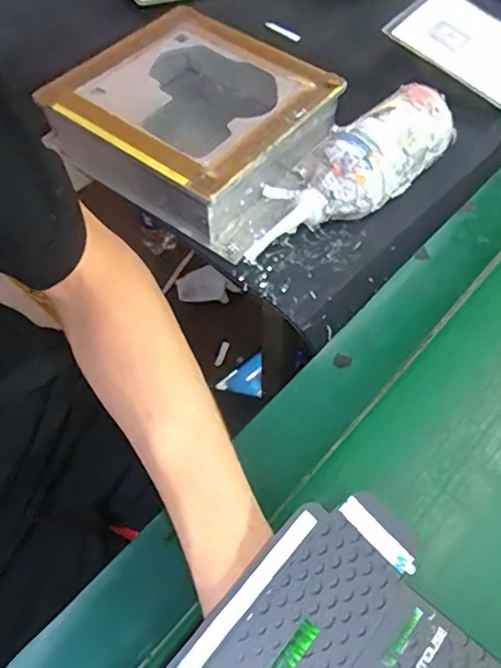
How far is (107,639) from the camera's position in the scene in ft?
1.058

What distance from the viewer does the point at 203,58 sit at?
0.587 metres

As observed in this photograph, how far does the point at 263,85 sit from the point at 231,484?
44.2cm

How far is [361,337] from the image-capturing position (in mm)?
402

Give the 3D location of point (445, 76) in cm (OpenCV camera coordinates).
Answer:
(19.8, -26.1, 54.6)

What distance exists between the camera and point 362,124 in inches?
18.04

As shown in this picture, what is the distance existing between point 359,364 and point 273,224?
163 mm

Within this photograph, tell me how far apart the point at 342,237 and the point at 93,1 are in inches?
18.37

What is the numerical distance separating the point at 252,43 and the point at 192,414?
39.6 cm

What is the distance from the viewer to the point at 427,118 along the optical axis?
18.47 inches

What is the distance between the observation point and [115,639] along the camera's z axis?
321mm

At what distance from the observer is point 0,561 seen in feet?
1.462

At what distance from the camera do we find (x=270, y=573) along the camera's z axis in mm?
270

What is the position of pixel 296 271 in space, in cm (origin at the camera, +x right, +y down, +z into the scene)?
(4.0, -5.4, 46.0)

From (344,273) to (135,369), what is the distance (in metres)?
0.221

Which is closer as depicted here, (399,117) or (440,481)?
(440,481)

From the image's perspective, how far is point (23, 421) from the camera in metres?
0.488

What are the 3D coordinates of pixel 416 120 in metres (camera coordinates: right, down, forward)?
(0.144, -0.185, 0.464)

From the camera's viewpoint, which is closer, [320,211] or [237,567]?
[237,567]

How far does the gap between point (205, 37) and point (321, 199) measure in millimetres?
228

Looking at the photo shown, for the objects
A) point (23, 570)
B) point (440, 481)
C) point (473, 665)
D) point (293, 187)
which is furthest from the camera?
point (293, 187)

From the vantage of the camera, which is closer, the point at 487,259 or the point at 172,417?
the point at 172,417

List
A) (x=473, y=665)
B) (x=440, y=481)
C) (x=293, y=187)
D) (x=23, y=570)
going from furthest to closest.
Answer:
(x=293, y=187), (x=23, y=570), (x=440, y=481), (x=473, y=665)
